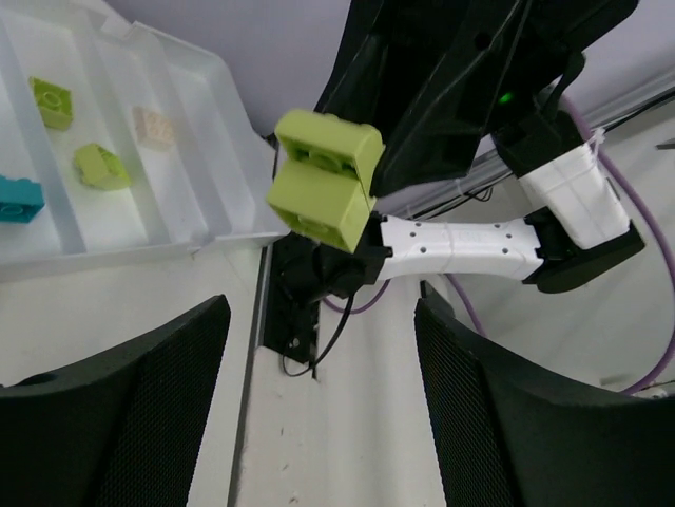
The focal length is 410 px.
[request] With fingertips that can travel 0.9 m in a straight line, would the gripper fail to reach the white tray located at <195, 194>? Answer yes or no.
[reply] no
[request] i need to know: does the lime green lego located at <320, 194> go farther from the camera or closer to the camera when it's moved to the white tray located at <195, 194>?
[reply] farther
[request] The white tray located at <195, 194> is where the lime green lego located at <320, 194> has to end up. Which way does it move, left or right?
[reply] left
